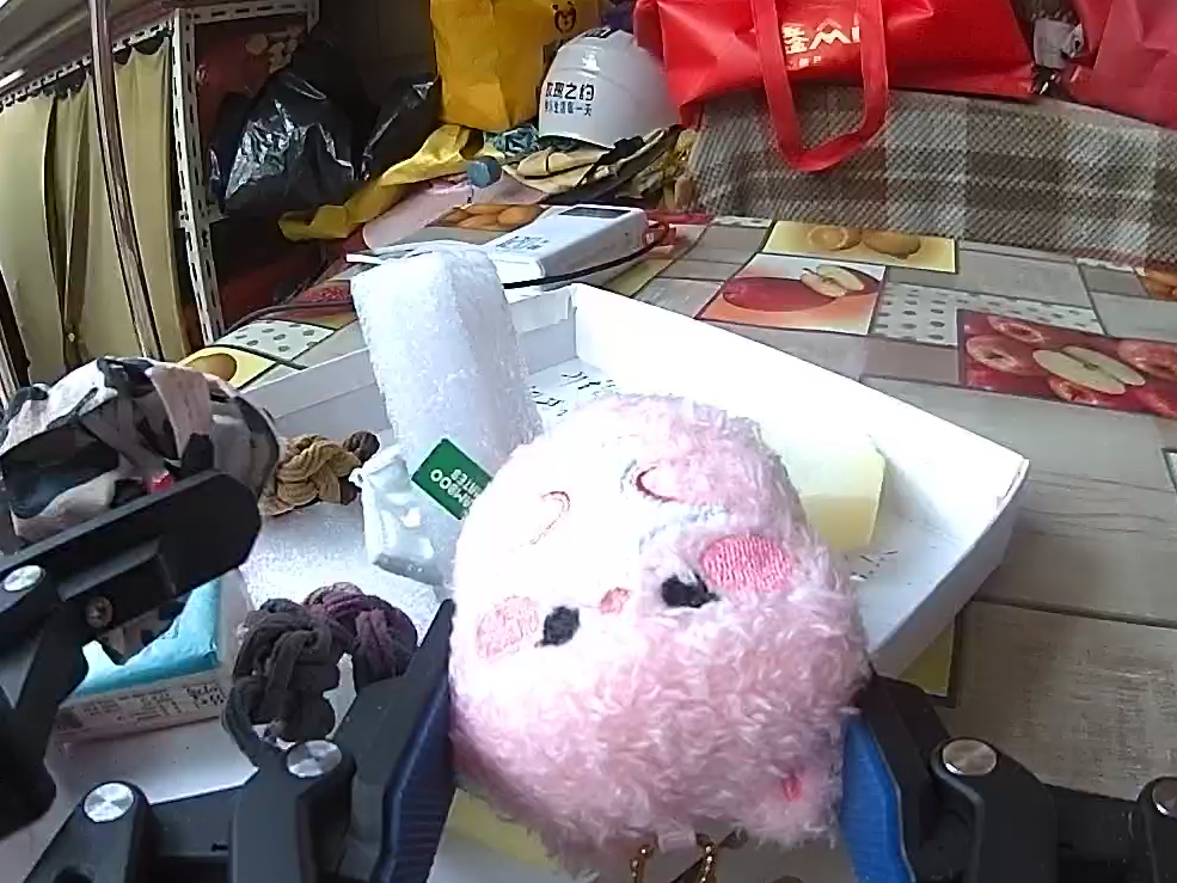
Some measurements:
The pink plush lies at roughly 3 inches from the camera.
The real-world width of the pink plush is close to 2 inches.
